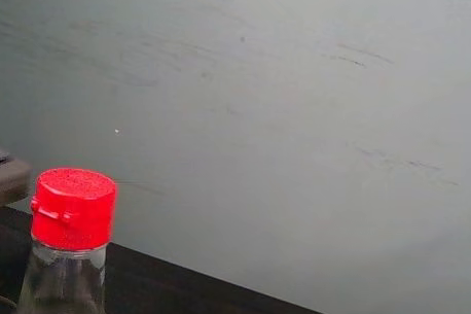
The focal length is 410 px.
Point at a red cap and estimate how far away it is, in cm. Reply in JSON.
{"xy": [74, 201], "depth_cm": 14.7}
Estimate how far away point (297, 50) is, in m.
0.631
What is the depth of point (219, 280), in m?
0.439
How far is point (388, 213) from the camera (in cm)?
68.9
